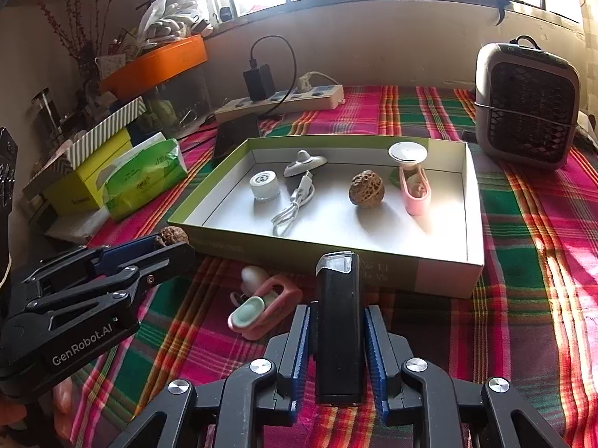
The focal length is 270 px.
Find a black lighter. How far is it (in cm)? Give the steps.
Position in the image: (338, 329)
Edge pixels: (316, 329), (364, 328)
Size in the image = √((364 - 316)² + (329 - 328)²) = 48 px
Actual size ≈ 1.9 cm
Depth = focal length · actual size / size in the image = 270 · 1.9 / 48 = 10.7 cm
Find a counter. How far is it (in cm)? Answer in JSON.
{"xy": [559, 302], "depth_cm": 14.0}
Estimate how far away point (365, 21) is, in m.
0.417
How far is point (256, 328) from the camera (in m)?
0.156
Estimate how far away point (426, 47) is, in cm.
42.7
